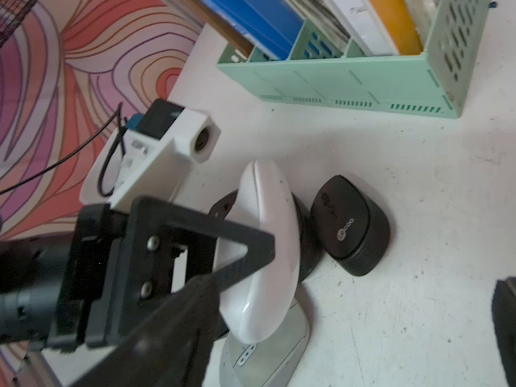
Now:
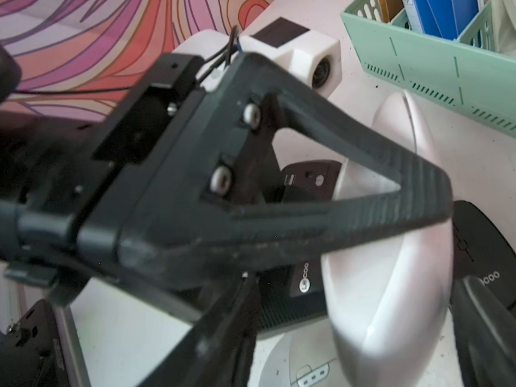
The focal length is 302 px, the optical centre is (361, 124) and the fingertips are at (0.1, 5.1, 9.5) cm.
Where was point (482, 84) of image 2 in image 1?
[322, 82]
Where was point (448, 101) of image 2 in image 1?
[318, 101]
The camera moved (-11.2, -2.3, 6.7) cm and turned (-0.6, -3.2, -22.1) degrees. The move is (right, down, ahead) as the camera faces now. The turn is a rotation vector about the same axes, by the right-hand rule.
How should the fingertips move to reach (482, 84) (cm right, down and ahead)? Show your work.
In image 1: (322, 82)
Lens distortion: small
With the camera's turn undone = (322, 82) rotated by (0.6, 3.2, 22.1) degrees = (358, 71)
Parallax in x = 358 - 482 = -124 px
Pixels from centre = 358 - 361 = -3 px
Depth = (focal length * move right - pixels from centre * move ahead) / parallax = (302 * (-11.2) - (-3) * 6.7) / (-124) = (-3382.4 - (-20.1)) / (-124) = -3362.3 / (-124) = 27.1 cm
Right of the camera: about 10.9 cm
Down from the camera: about -3.3 cm
From the fingertips = (right, down, depth) - fingertips = (10.9, -3.3, 27.1) - (0.1, 5.1, 9.5) = (10.8, -8.4, 17.6) cm
Between the fingers? no
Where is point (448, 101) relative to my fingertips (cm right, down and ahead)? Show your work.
In image 1: (318, 101)
Lens distortion: small
With the camera's turn undone = (318, 101) rotated by (0.6, 3.2, 22.1) degrees = (347, 87)
Parallax in x = 347 - 448 = -101 px
Pixels from centre = 347 - 361 = -14 px
Depth = (focal length * move right - pixels from centre * move ahead) / parallax = (302 * (-11.2) - (-14) * 6.7) / (-101) = (-3382.4 - (-93.8)) / (-101) = -3288.6 / (-101) = 32.6 cm
Right of the camera: about 9.4 cm
Down from the camera: about -2.3 cm
From the fingertips = (right, down, depth) - fingertips = (9.4, -2.3, 32.6) - (0.1, 5.1, 9.5) = (9.3, -7.4, 23.1) cm
Between the fingers? no
